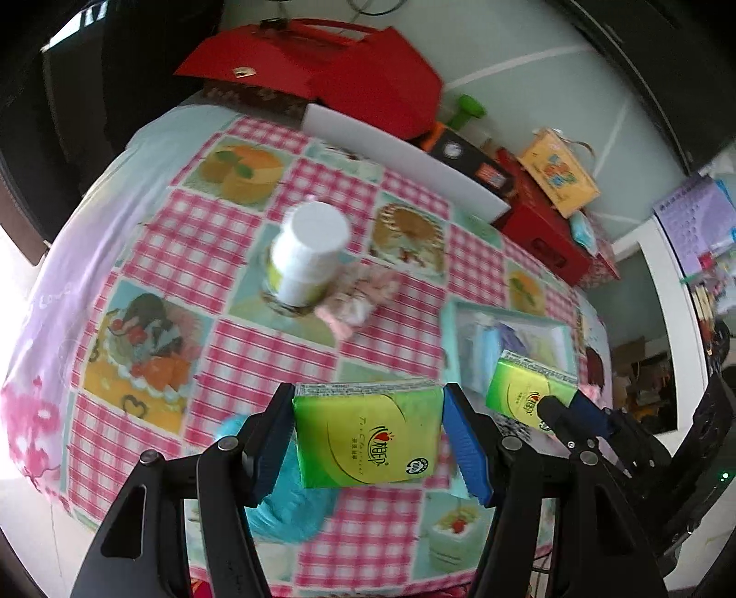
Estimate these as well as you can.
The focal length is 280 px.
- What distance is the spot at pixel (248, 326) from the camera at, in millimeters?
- About 254 millimeters.
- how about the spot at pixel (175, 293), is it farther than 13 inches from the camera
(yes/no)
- No.
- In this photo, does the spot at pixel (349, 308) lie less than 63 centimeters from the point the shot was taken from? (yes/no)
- Yes.
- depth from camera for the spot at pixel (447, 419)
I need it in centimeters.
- About 10.9 centimeters.
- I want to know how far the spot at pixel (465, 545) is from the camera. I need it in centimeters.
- About 24.8 centimeters.
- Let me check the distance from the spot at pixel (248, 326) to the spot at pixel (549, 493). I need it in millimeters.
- About 261 millimeters.
